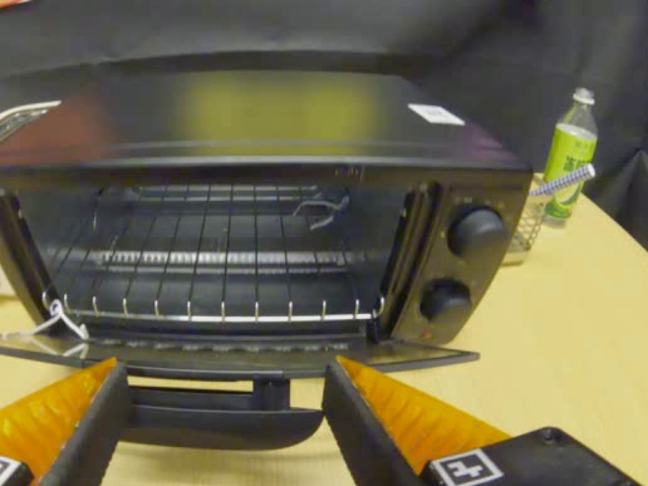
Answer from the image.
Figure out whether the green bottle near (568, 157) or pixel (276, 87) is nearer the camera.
The closer one is pixel (276, 87).
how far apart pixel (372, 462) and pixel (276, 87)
I get 31.6 centimeters.
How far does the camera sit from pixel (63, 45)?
Depth: 48.4 centimeters.
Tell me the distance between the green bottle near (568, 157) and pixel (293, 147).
My estimate is 44.5 centimeters.
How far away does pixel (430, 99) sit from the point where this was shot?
It's about 31.5 centimeters away.
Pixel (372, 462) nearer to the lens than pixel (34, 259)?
yes
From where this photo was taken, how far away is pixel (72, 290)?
I'd estimate 27.8 centimeters.
